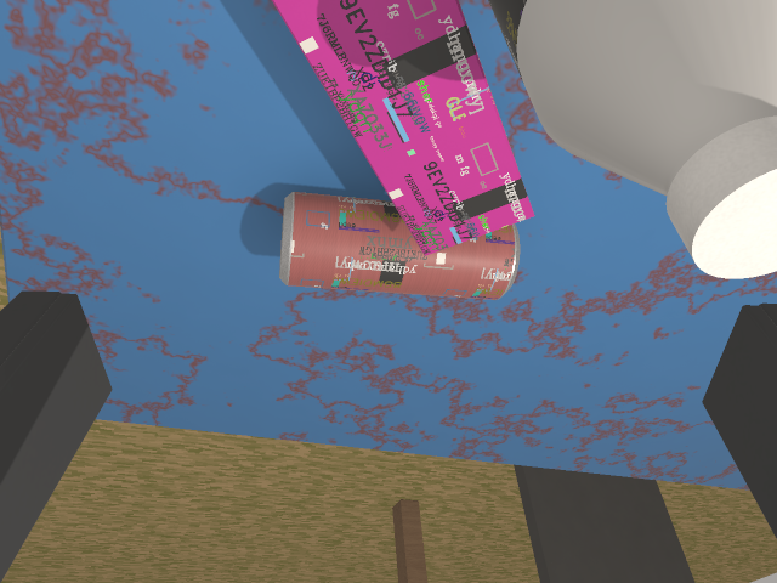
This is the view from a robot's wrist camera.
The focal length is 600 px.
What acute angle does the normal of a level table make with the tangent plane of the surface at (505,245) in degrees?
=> 32 deg
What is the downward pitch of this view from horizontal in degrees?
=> 40 deg
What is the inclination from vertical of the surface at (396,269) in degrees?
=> 72 deg
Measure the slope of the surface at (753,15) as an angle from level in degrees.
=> 65 deg
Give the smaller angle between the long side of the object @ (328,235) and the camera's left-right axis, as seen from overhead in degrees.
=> 11 deg
